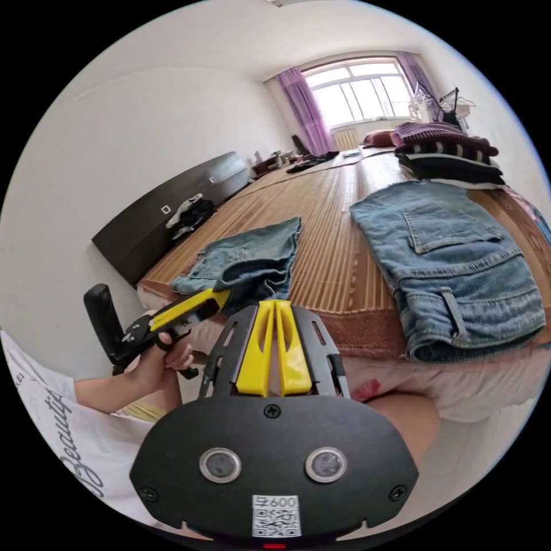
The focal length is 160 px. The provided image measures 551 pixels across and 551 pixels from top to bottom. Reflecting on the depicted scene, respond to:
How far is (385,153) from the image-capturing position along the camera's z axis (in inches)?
30.60

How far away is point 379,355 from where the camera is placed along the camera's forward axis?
177mm

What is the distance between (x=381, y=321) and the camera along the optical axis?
206 mm

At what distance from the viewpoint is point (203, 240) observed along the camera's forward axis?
1.002 meters

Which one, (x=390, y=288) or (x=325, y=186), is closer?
(x=390, y=288)

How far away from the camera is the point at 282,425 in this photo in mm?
40

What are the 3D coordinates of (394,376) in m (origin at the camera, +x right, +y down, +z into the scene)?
(0.169, 0.135, 0.169)

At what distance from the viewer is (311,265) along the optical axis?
1.312 ft

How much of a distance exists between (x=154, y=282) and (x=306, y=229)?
99.8 centimetres

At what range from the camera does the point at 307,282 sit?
1.194 feet

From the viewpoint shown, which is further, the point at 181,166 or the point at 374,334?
the point at 181,166

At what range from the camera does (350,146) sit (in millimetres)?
3234

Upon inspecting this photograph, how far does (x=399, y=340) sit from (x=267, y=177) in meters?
2.299

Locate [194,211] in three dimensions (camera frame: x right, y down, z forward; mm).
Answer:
(-758, -650, 1330)

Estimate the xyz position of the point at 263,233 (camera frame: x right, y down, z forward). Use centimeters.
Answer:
(-4.7, -18.4, 61.5)

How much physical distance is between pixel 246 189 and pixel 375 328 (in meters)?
2.166

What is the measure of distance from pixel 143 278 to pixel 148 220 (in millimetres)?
670

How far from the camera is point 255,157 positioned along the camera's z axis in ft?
8.744

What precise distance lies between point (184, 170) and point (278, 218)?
1.959 metres

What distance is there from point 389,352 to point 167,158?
2599 millimetres

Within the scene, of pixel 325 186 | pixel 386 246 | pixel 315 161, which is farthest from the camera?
pixel 315 161

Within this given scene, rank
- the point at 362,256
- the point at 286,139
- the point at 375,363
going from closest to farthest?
the point at 375,363, the point at 362,256, the point at 286,139

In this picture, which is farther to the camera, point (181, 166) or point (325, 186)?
point (181, 166)
